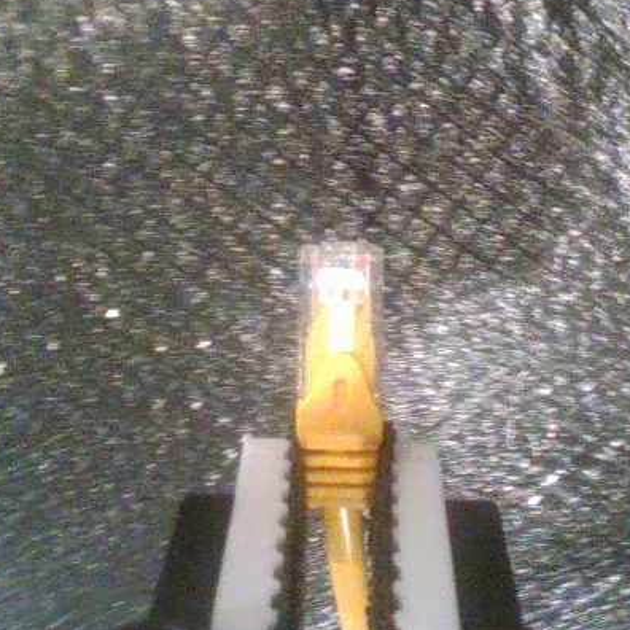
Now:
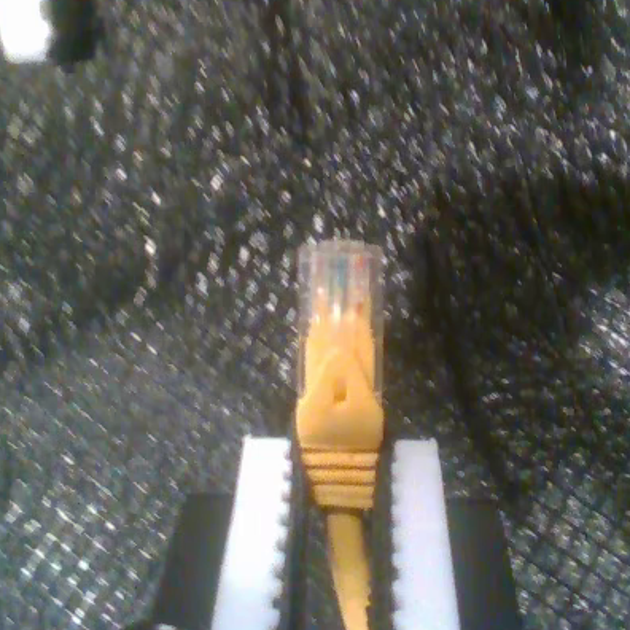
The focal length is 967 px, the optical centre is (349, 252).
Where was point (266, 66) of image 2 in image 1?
out of view
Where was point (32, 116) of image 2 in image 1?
out of view
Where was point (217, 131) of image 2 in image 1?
out of view
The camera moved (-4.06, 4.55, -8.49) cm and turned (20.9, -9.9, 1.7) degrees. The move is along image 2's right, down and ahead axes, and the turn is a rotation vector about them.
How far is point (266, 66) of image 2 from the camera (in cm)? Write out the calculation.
In image 1: out of view, so can't triangulate
Depth ≈ 38.0 cm
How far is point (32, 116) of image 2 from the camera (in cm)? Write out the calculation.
In image 1: out of view, so can't triangulate
Depth ≈ 39.7 cm
